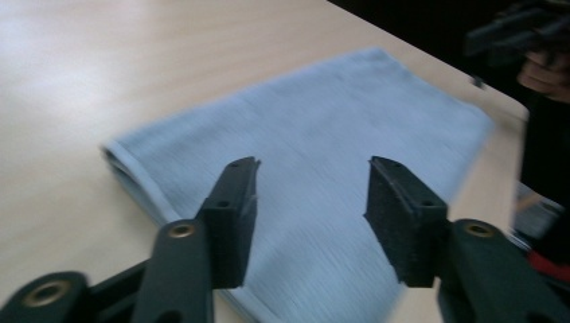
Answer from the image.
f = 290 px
* **excess range of the surface at <347, 67> relative to the towel at <316, 167>:** 15.0 cm
* **the surface at <41, 132> depth (from camera):** 20.8 cm
* **depth reading for the surface at <387, 117>:** 35.1 cm
* **the surface at <295, 183> camera distance:** 23.8 cm
* **the surface at <230, 23> depth:** 41.6 cm
* **more distant: the surface at <436, 86> or the surface at <159, 255>:** The surface at <436, 86>
